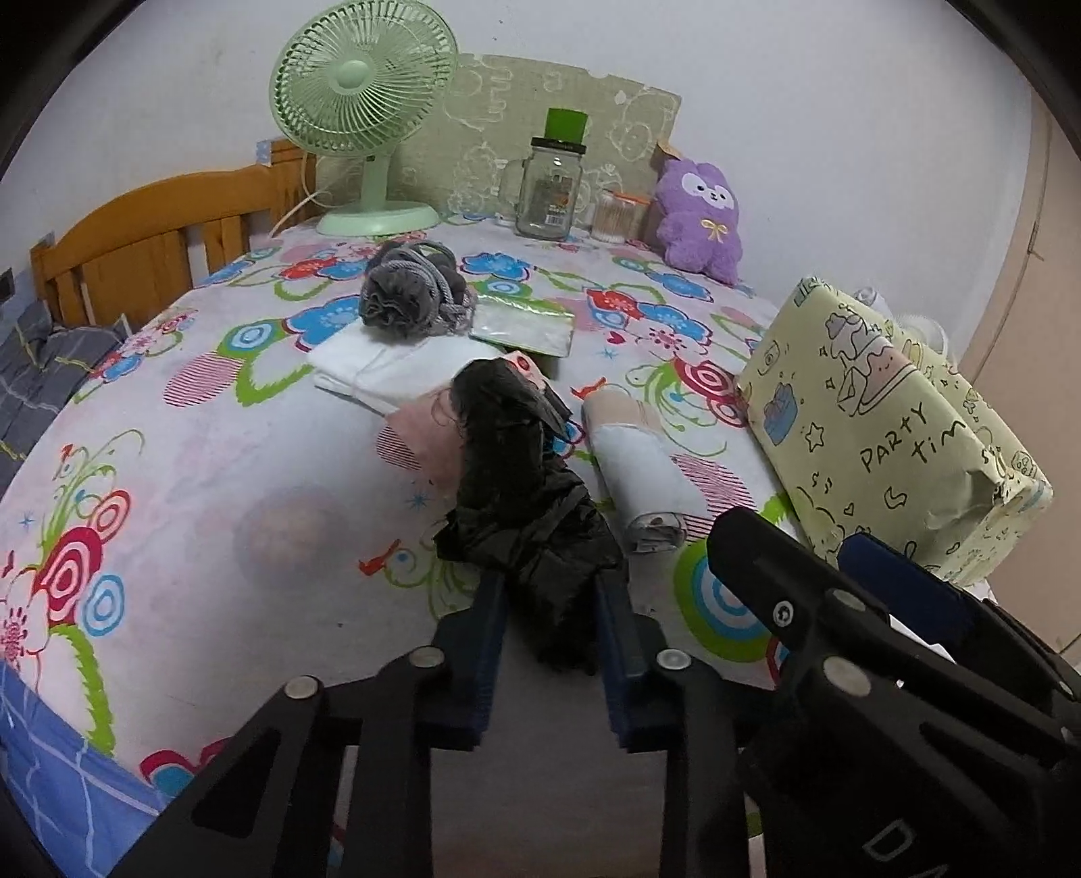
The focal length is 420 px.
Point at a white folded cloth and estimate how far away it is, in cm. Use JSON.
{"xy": [379, 365], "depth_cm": 18.5}
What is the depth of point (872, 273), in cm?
62.5
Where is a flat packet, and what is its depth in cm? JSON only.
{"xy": [524, 328], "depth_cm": 20.0}
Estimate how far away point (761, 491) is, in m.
0.196
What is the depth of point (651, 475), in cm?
15.8
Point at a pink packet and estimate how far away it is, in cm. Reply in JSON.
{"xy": [423, 433], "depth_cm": 14.3}
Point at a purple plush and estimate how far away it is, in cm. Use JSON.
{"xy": [700, 217], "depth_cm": 47.6}
